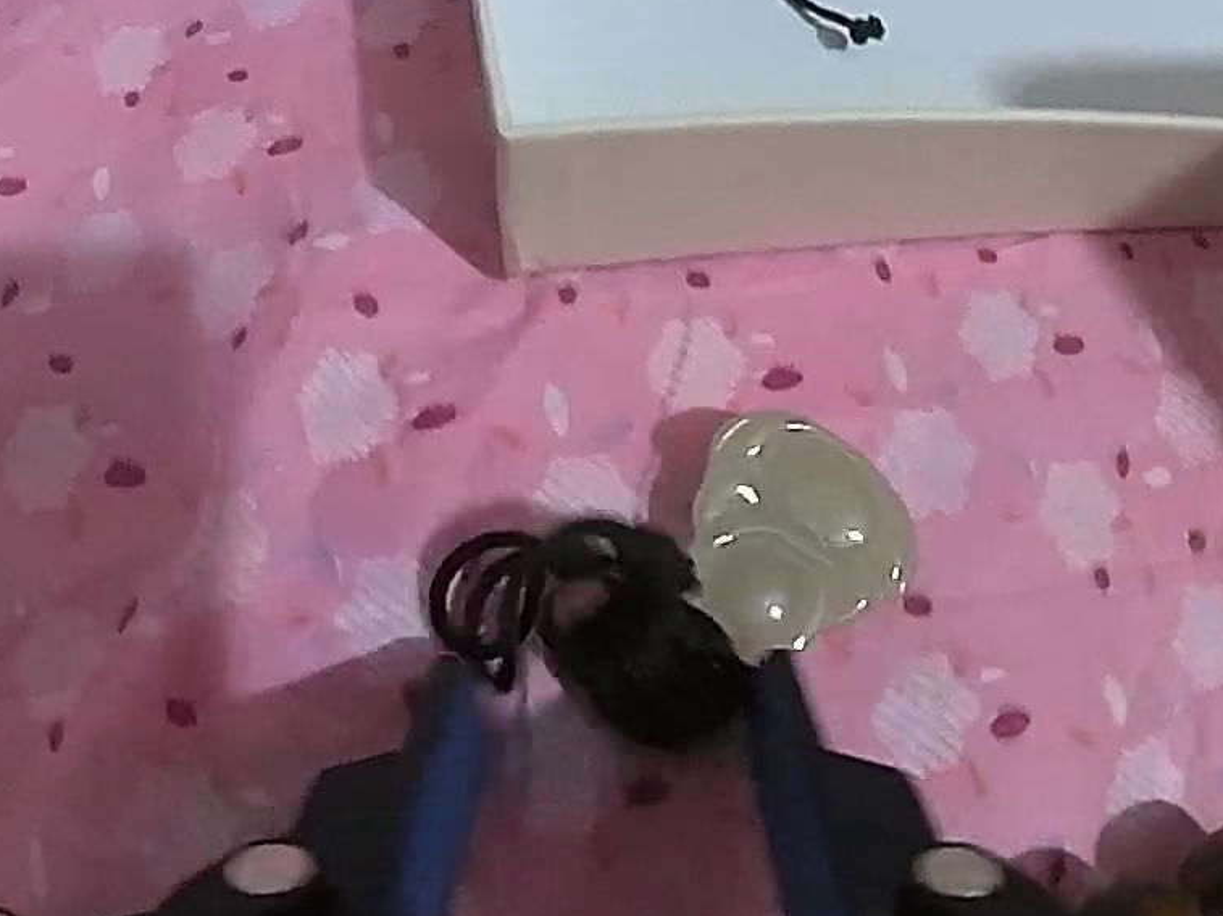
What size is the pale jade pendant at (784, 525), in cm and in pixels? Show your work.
Actual size ≈ 3.3 cm
Endpoints: (727, 420), (840, 625)
Size in pixels = √((840 - 727)² + (625 - 420)²) = 234 px
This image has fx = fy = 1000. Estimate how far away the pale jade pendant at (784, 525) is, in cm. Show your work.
Distance from the camera = focal length · actual size / size in pixels = 1000 · 3.3 / 234 = 14.1 cm
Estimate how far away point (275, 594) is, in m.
0.13
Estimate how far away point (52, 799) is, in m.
0.12
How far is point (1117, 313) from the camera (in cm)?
16.1
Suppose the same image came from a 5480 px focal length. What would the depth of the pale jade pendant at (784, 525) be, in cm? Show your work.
Distance from the camera = focal length · actual size / size in pixels = 5480 · 3.3 / 234 = 77.3 cm
